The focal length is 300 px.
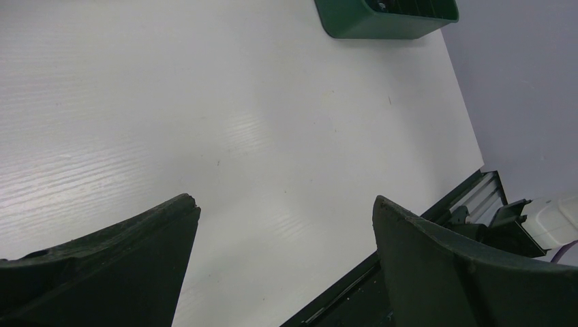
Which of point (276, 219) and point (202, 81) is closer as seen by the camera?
point (202, 81)

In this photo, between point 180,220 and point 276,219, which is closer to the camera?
point 180,220

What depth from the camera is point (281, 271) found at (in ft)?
1.121

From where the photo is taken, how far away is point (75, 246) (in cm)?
8.1

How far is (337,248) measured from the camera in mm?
398

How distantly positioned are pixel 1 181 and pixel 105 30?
15.5 cm

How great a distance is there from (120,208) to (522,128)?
793 millimetres

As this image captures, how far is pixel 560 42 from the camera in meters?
0.576

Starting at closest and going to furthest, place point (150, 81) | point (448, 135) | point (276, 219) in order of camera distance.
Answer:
point (150, 81) < point (276, 219) < point (448, 135)

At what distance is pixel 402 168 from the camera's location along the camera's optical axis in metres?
0.514

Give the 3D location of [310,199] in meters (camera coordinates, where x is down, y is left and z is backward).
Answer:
(0.042, -0.022, -0.384)

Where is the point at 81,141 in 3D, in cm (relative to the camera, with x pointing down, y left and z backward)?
(-2.2, 18.0, -24.9)

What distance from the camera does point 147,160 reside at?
0.909ft

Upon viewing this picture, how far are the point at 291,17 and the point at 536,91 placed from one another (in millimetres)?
565

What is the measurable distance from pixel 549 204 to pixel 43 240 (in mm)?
582

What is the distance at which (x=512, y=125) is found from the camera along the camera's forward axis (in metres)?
0.674

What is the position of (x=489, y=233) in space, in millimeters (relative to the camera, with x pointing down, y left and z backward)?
(104, -307, -458)

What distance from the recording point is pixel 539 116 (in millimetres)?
632

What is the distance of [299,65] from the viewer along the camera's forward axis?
0.412 m

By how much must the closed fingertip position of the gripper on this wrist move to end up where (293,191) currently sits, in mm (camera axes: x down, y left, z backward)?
(14, -5, -221)

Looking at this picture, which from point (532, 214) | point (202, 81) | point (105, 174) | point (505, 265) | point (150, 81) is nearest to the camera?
point (505, 265)

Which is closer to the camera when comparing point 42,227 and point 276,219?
point 42,227

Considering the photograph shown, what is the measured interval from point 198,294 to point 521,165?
0.752m

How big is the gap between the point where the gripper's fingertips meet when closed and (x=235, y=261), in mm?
190

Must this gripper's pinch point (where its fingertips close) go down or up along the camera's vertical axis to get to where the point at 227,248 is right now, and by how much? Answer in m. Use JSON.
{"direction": "down", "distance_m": 0.069}

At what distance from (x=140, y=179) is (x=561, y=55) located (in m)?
0.776

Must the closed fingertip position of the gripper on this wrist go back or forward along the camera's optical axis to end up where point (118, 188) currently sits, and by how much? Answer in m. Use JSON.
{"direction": "forward", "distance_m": 0.110}
